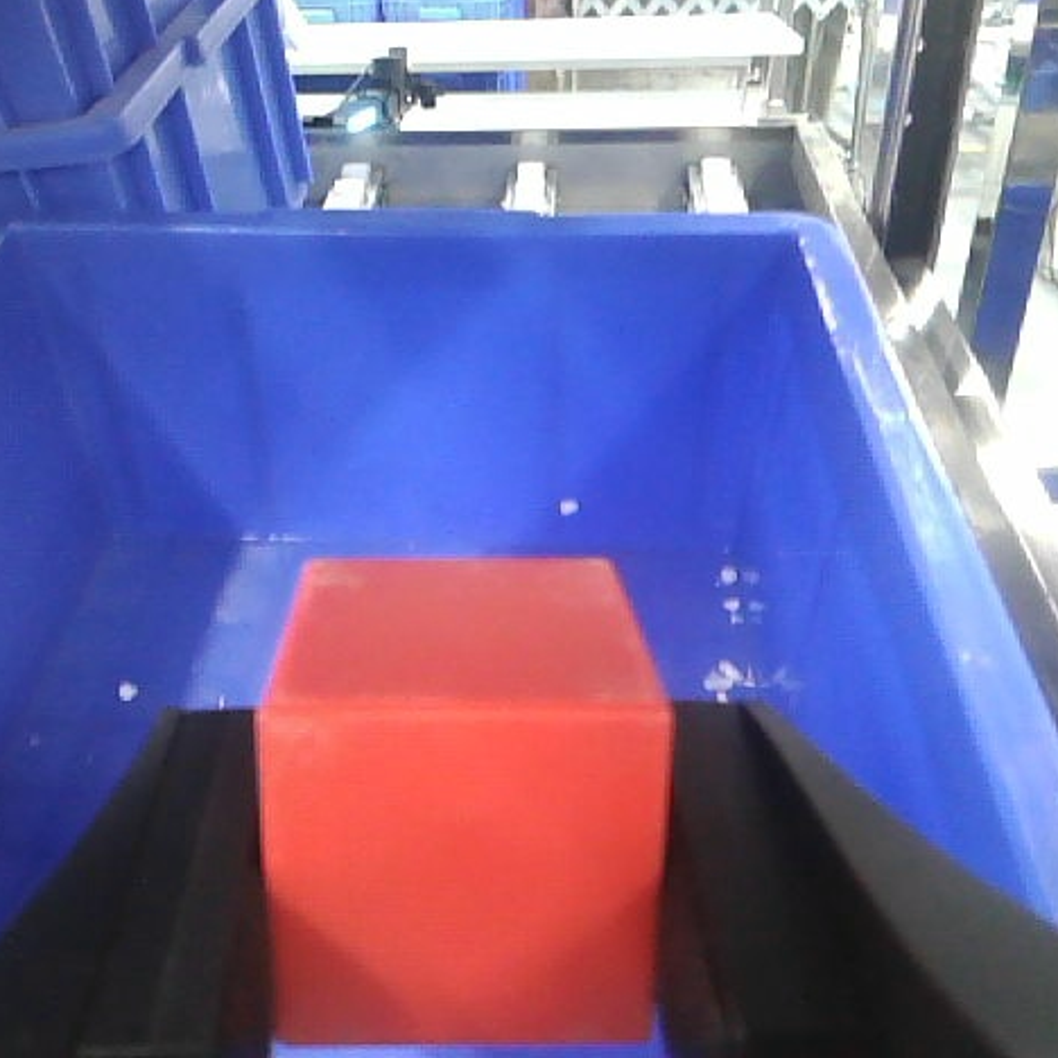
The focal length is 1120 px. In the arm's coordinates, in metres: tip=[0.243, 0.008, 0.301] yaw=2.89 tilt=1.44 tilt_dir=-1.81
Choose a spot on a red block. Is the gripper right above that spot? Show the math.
Red block: pixel (466, 796)
Going straight down, the gripper lands at: (456, 756)
Gap right in the picture ~ 0.002 m
Gap up in the picture ~ -0.019 m
Picture right, in the arm's axes = (cos(yaw), sin(yaw)) = (cos(2.89), sin(2.89)) = (-0.969, 0.249)
Picture up, in the arm's axes = (-sin(yaw), cos(yaw)) = (-0.249, -0.969)
Move = gap right * picture right + gap up * picture up = 0.002 * (-0.969, 0.249) + (-0.019) * (-0.249, -0.969) = (0.003, 0.019) m
Target = tip + move = (0.243, 0.008) + (0.003, 0.019) = (0.246, 0.027) m
Distance to move = sqrt(0.003**2 + 0.019**2) = 0.019 m
Lined up (within 0.02 m)? 0.019 < 0.02, so yes
